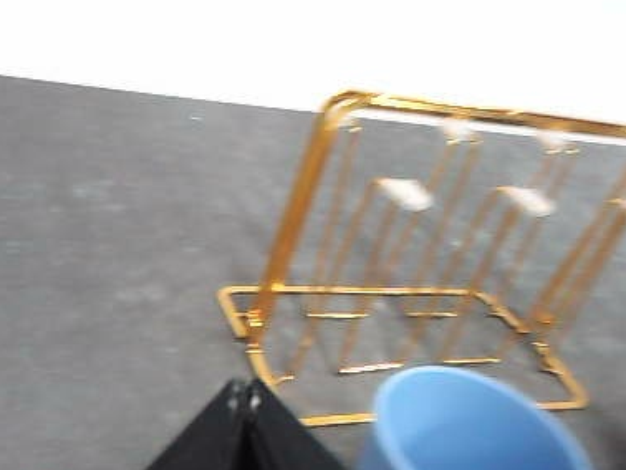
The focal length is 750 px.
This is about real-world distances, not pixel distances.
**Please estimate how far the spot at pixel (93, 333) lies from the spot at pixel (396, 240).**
29.8 centimeters.

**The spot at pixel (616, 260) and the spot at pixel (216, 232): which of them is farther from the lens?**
The spot at pixel (616, 260).

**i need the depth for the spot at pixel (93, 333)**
43.1 centimeters.

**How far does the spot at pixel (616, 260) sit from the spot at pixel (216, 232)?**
40.0 centimeters.

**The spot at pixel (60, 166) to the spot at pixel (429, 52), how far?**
47.8 centimeters.

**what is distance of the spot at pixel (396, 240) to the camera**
64.6 centimeters.

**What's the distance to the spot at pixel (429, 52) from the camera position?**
88.9 centimeters.

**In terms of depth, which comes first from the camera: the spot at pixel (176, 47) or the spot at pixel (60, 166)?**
The spot at pixel (60, 166).

